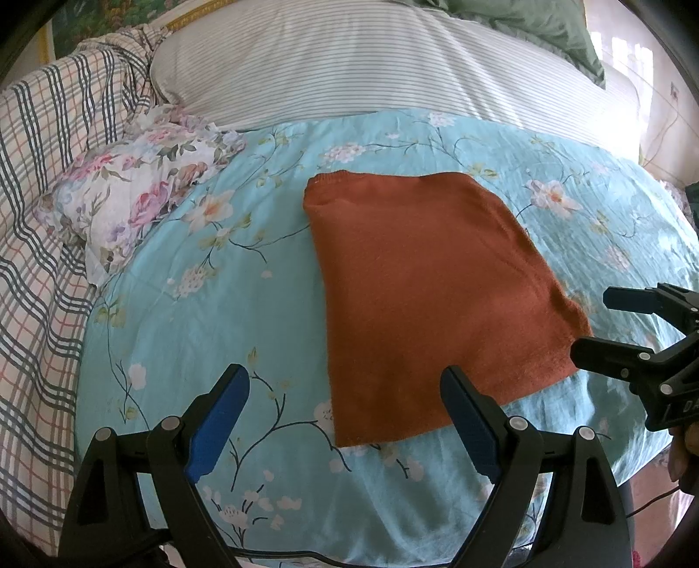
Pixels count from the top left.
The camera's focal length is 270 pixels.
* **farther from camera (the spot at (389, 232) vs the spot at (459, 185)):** the spot at (459, 185)
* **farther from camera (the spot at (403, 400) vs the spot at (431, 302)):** the spot at (431, 302)
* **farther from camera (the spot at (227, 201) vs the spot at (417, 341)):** the spot at (227, 201)
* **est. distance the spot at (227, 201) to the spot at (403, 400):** 39.6 cm
